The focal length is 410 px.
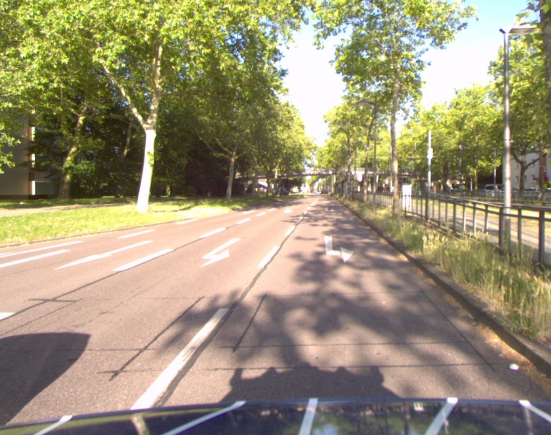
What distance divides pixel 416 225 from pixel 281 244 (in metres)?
4.37

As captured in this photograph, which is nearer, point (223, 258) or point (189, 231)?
point (223, 258)

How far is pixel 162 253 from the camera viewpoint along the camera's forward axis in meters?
11.9

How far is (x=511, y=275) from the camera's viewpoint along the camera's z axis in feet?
21.2

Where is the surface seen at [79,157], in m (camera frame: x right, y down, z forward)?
(-17.60, -5.58, 38.86)

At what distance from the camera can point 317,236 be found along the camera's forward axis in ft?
46.3

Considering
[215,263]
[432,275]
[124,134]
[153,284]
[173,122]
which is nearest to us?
[432,275]

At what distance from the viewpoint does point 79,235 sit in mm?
16307

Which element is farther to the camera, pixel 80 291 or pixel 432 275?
pixel 80 291

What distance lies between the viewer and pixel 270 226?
19.0 m

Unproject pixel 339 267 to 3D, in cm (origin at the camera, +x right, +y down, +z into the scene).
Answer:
(138, 106, 873)

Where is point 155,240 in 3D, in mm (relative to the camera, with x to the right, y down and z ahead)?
(-4184, 798, 15014)

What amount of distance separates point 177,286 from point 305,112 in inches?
2866

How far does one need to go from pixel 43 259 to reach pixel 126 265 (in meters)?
2.68

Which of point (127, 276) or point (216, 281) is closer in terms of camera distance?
point (216, 281)

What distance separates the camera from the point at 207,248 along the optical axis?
12840 mm

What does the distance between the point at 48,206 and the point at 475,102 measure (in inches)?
1503

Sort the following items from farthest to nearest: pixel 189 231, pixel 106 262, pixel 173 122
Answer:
pixel 173 122 → pixel 189 231 → pixel 106 262

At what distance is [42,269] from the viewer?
10133 millimetres

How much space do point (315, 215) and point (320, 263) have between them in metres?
16.3

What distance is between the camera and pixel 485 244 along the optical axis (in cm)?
809

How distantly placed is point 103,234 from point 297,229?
764 cm

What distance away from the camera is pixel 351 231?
50.3 ft
